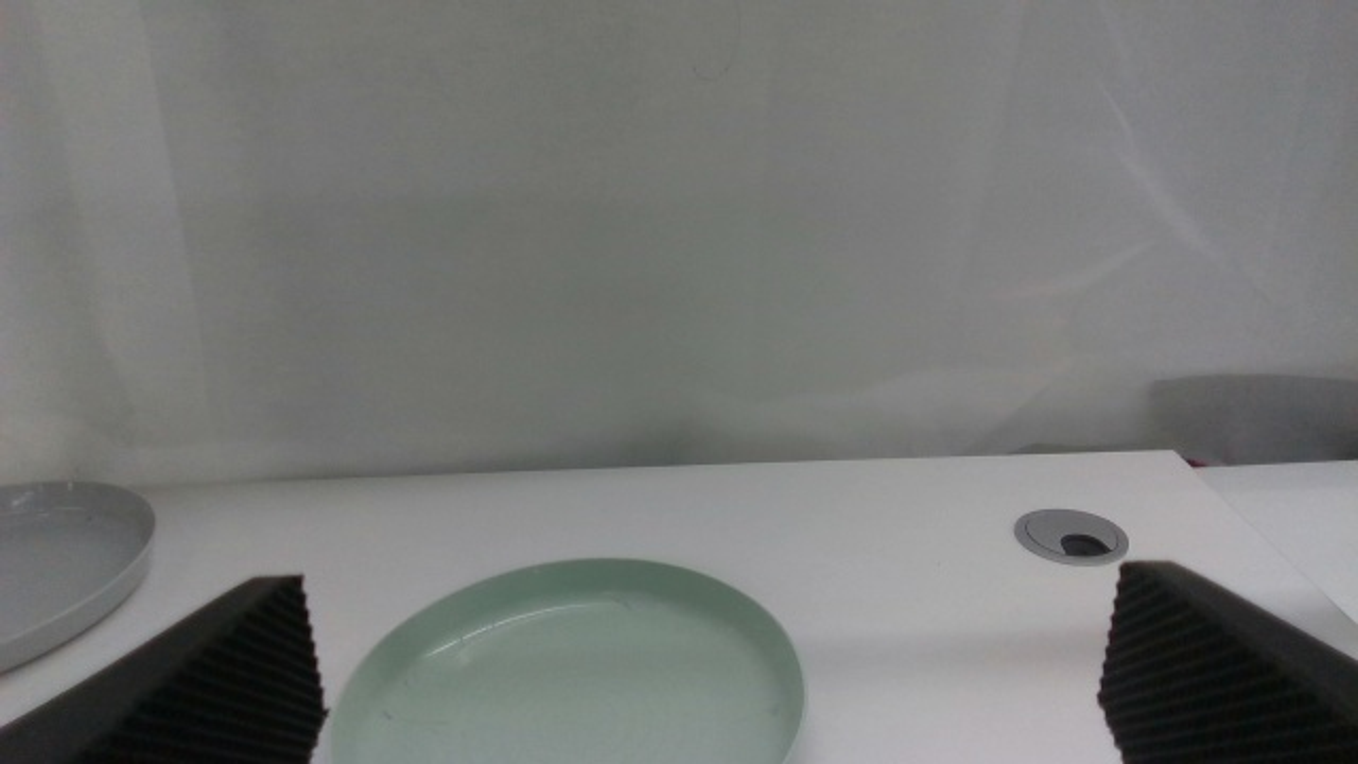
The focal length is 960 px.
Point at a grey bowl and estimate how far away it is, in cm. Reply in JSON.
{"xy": [60, 563], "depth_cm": 52.7}
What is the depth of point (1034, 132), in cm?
56.8
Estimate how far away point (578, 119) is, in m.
0.542
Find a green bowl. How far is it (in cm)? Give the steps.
Position in the image: (573, 669)
Opposite edges: (363, 661), (796, 661)
Apparent size = 796 - 363 = 433 px
Actual size ~ 18.3 cm
Depth = focal length * actual size / apparent size = 960 * 18.3 / 433 = 40.6 cm
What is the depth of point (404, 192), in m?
0.551
